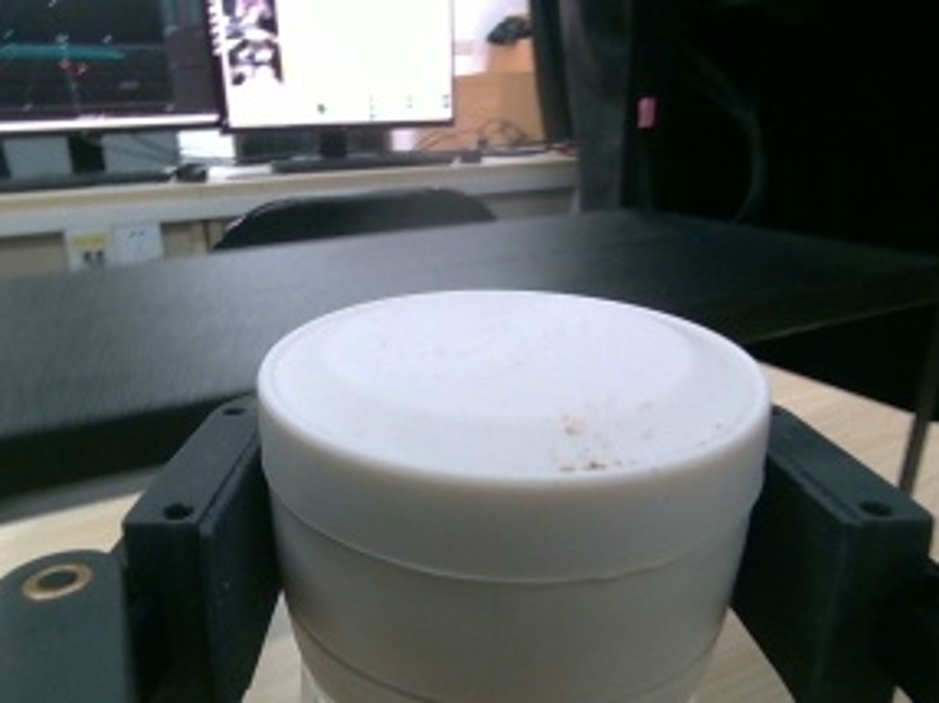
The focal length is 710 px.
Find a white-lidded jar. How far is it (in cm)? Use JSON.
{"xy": [515, 492], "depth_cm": 6.1}
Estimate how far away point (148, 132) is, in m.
1.580
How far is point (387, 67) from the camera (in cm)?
172.1
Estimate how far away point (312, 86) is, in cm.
167.3
